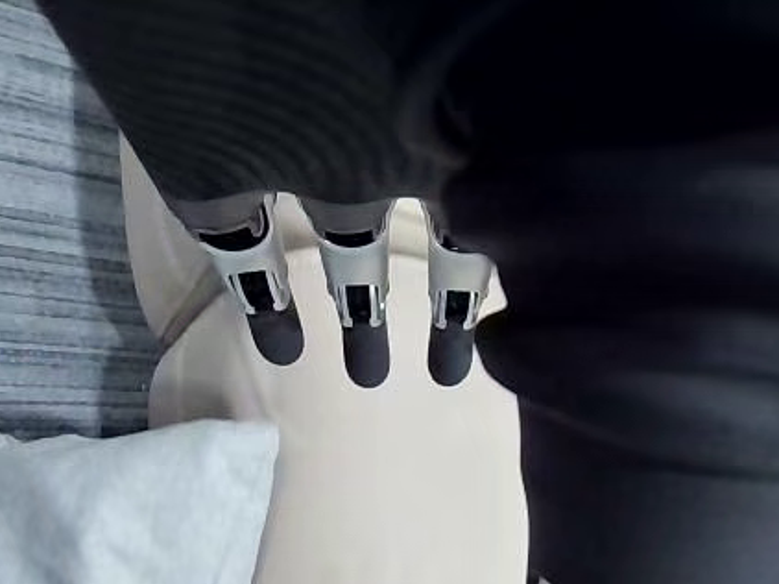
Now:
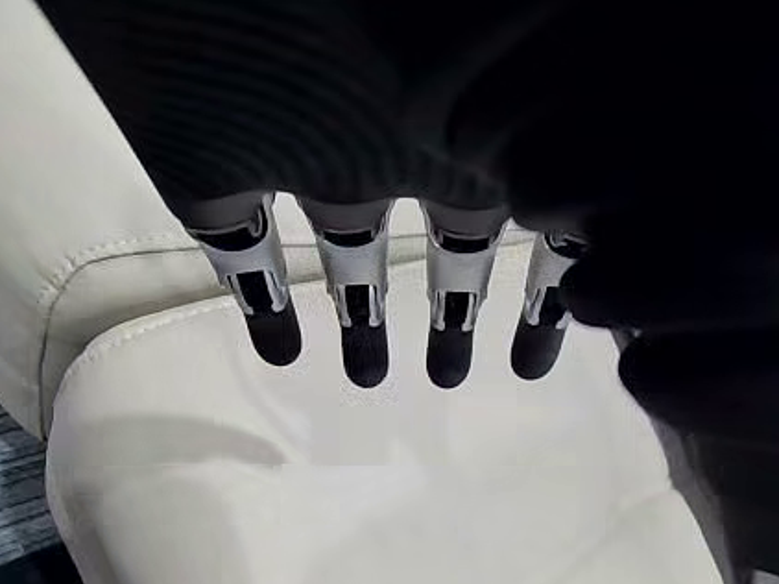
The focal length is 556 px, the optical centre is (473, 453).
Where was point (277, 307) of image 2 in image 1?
on the gripper
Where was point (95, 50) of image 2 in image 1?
on the gripper
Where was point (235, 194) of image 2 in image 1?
on the gripper
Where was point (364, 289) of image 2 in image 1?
on the gripper
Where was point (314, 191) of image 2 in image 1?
on the gripper
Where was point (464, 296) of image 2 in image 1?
on the gripper
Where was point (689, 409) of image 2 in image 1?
on the gripper
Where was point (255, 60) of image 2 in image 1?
on the gripper
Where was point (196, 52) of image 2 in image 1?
on the gripper
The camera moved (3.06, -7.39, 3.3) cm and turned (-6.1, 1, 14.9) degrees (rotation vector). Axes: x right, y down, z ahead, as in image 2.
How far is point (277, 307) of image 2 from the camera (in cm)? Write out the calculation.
Same point in image 1: it moves with the camera, so can't triangulate
Depth ≈ 14.2 cm
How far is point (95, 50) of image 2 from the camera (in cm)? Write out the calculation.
Same point in image 1: it moves with the camera, so can't triangulate
Depth ≈ 5.8 cm
